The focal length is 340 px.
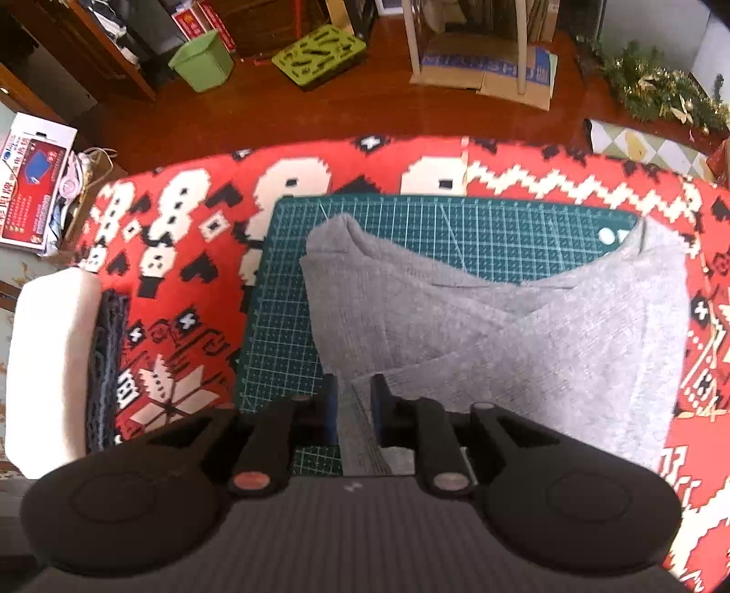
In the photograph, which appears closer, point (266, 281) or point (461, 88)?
point (266, 281)

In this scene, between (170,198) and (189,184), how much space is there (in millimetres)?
26

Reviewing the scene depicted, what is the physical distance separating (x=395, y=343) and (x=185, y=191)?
27.1 cm

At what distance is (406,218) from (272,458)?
8.08 inches

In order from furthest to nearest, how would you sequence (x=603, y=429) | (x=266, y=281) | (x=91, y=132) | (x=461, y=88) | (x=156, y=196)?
(x=91, y=132) → (x=461, y=88) → (x=156, y=196) → (x=266, y=281) → (x=603, y=429)

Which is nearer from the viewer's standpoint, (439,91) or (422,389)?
(422,389)

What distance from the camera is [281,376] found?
223 mm

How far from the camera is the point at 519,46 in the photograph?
0.66 meters

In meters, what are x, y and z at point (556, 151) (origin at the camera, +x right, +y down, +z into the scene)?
(0.171, -0.123, 0.224)

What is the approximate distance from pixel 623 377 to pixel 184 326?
31.5 centimetres

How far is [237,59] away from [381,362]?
1728 mm

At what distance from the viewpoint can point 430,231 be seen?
230mm

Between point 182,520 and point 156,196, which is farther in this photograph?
point 156,196

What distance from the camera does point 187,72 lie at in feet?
3.69

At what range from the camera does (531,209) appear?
8.45 inches

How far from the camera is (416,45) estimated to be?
829 millimetres

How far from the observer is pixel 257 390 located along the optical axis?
224mm

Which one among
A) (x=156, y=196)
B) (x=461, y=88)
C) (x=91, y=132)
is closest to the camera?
(x=156, y=196)

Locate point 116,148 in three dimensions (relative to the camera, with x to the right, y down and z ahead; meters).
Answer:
(-1.270, -0.820, 1.371)

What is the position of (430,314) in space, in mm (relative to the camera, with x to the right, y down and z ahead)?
(46, 8, 194)

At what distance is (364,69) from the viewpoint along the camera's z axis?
3.358 ft

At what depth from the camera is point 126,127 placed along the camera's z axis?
1421 mm

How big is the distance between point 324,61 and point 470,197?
3.644ft
